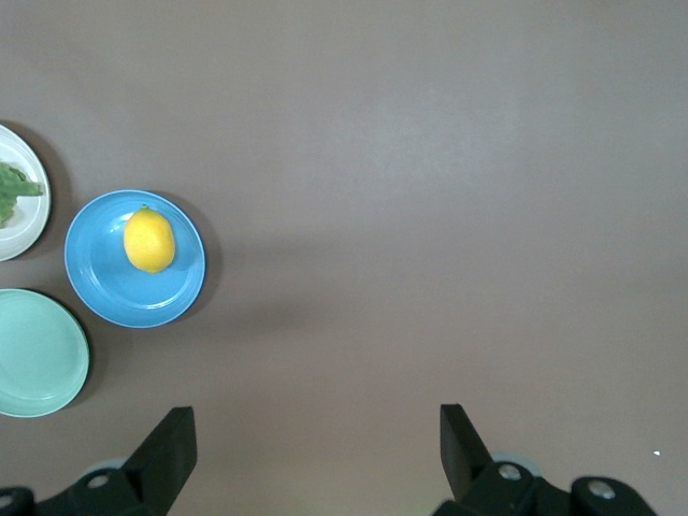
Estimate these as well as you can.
<question>Does the blue plate @ column 127, row 296 surpass 130 mm in width? Return a boolean.</question>
<answer>True</answer>
<question>Width of the lemon greater than 100 mm? Return a boolean.</question>
<answer>False</answer>
<question>How far away does the blue plate @ column 127, row 296 sit from the point where this was shot, in millimeters?</question>
<answer>604 mm.</answer>
